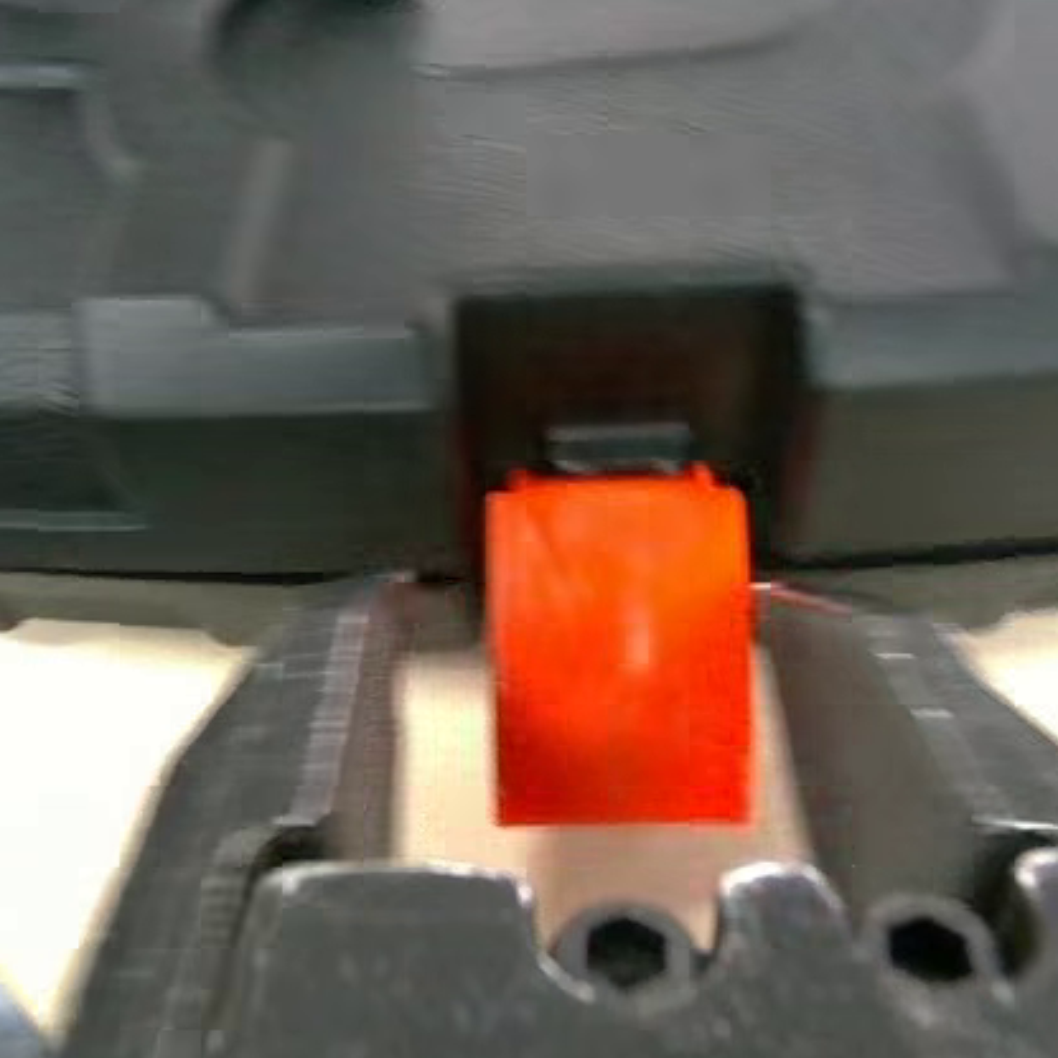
The orange latch sits 10.5 centimetres from the camera.
Edge to edge, the orange latch spans 2.7 centimetres.
